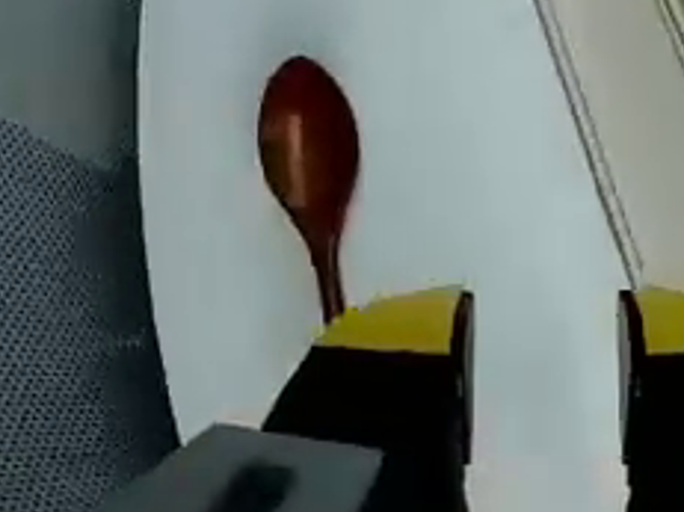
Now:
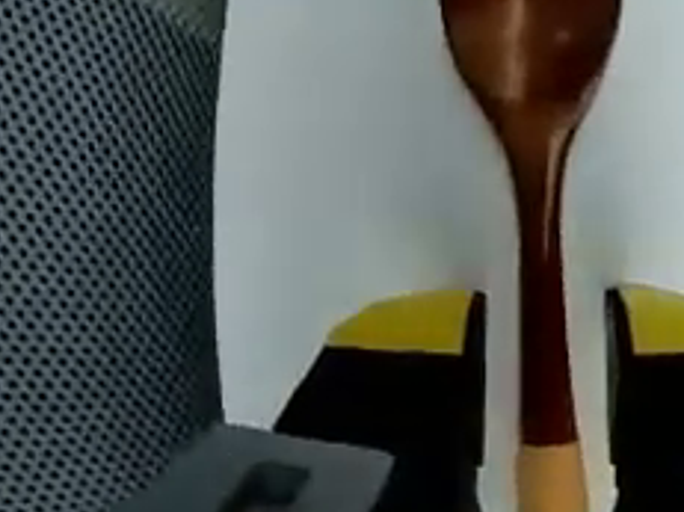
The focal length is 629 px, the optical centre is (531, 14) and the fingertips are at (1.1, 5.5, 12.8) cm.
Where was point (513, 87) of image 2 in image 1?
[300, 202]
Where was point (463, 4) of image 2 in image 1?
[271, 156]
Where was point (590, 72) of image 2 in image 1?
[345, 198]
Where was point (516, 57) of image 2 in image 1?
[304, 189]
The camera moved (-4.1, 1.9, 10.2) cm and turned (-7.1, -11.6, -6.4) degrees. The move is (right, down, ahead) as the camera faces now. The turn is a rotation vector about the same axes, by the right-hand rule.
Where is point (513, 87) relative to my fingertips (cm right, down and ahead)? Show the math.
Match in image 1: (300, 202)
Lens distortion: too large to triangulate
Estimated depth ≈ 13.5 cm
Right of the camera = (x − centre x) × depth ÷ focal length = (513 − 531) × 13.5 ÷ 629 = -0.4 cm
Down from the camera = (y − centre y) × depth ÷ focal length = (87 − 14) × 13.5 ÷ 629 = 1.6 cm
From the fingertips = (right, down, depth) − fingertips = (-0.4, 1.6, 13.5) − (1.1, 5.5, 12.8) = (-1.5, -3.9, 0.7) cm
Is that point where the fingertips would close? no
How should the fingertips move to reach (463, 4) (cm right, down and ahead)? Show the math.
Match in image 1: (271, 156)
Lens distortion: too large to triangulate
Estimated depth ≈ 14.2 cm
Right of the camera = (x − centre x) × depth ÷ focal length = (463 − 531) × 14.2 ÷ 629 = -1.5 cm
Down from the camera = (y − centre y) × depth ÷ focal length = (4 − 14) × 14.2 ÷ 629 = -0.2 cm
From the fingertips = (right, down, depth) − fingertips = (-1.5, -0.2, 14.2) − (1.1, 5.5, 12.8) = (-2.6, -5.7, 1.4) cm
Is that point where the fingertips would close? no
